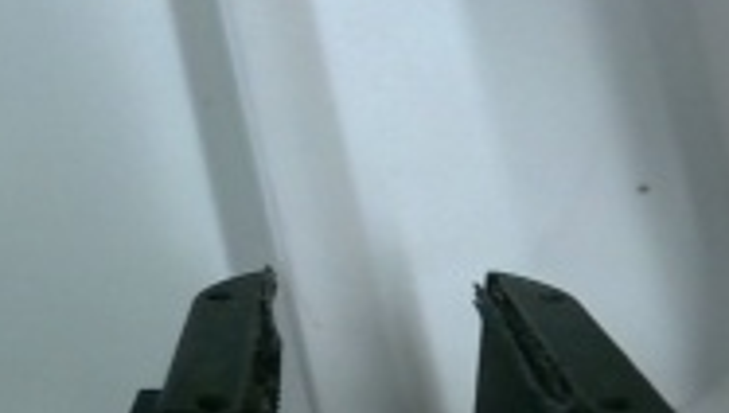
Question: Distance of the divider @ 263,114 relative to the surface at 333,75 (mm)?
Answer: 13mm

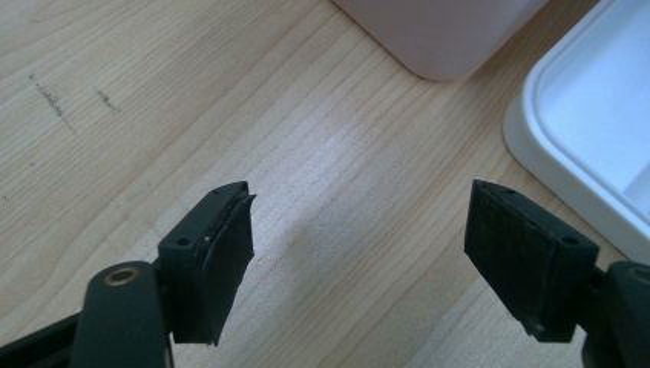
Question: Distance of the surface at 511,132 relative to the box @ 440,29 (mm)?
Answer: 52mm

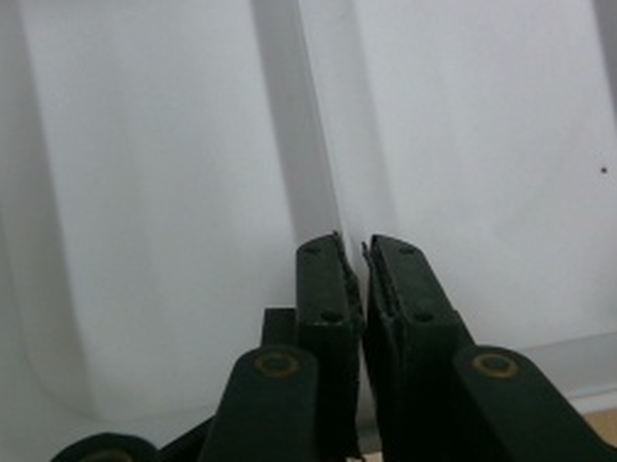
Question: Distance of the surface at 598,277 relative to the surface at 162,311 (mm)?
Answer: 145mm

